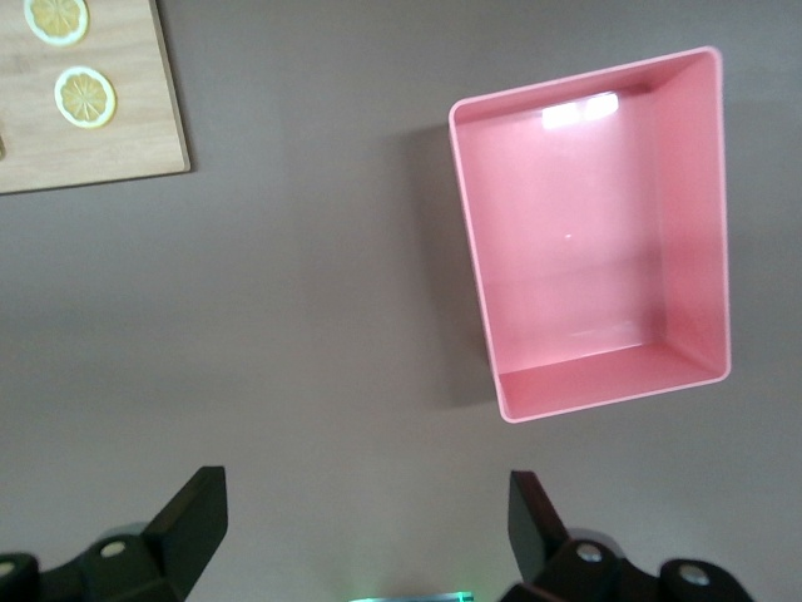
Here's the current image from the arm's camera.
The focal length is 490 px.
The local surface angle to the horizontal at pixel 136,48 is 1°.
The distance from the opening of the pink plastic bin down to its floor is 4 inches.
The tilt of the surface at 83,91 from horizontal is 1°.
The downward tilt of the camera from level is 76°.
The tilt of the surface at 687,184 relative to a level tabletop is 88°.
